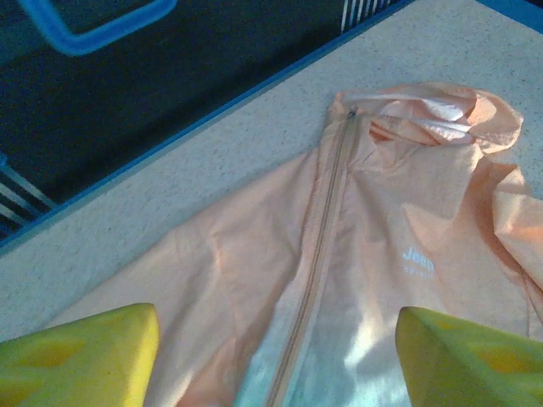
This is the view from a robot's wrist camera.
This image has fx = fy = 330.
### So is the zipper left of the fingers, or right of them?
Right

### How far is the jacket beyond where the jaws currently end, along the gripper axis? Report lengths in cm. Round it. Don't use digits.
Eighteen centimetres

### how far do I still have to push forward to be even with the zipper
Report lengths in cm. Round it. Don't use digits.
Thirteen centimetres

